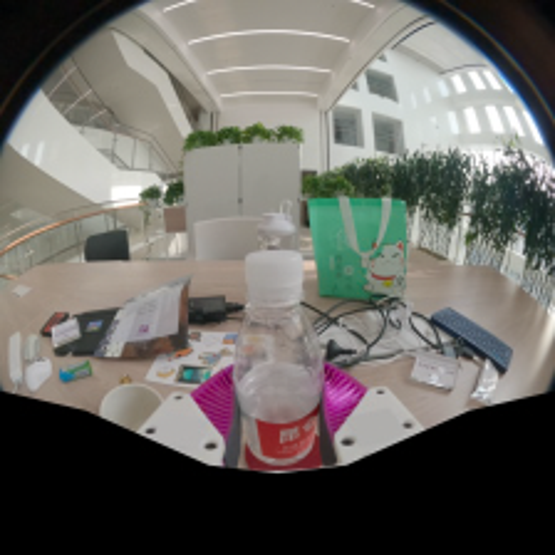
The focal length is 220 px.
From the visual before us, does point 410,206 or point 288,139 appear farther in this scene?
point 410,206

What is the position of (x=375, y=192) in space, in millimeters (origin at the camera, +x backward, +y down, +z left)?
(-3583, -1586, -1820)

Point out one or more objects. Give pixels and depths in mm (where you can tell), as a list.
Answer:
- dark tablet (471, 338)
- green bag (358, 249): 468 mm
- clear plastic water bottle (276, 360)
- book (144, 318): 384 mm
- wooden table (397, 372): 287 mm

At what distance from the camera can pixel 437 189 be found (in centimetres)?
205.2

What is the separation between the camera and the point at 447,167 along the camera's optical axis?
1.76 metres

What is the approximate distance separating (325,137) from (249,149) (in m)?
4.52

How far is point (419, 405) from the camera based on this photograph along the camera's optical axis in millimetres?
216

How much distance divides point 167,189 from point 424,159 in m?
3.84

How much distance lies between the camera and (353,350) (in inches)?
12.66

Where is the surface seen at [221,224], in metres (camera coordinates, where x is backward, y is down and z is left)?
(-0.906, -0.226, 0.249)

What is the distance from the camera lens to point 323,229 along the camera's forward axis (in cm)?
48.9

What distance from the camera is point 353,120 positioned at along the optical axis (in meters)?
5.11

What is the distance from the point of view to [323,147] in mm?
5794

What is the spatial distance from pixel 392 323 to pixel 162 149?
6.93m

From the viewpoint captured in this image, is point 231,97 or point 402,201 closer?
point 402,201

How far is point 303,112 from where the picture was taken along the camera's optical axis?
5572mm

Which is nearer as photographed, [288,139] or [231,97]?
[288,139]

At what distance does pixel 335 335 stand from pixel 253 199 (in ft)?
8.54
